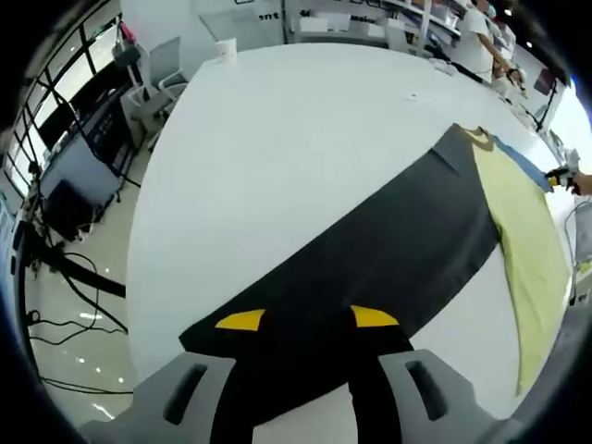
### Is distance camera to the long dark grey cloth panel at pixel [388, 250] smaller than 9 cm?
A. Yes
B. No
B

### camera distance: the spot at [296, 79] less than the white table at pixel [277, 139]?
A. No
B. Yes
A

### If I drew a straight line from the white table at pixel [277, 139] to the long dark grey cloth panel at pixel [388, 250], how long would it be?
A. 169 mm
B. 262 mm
A

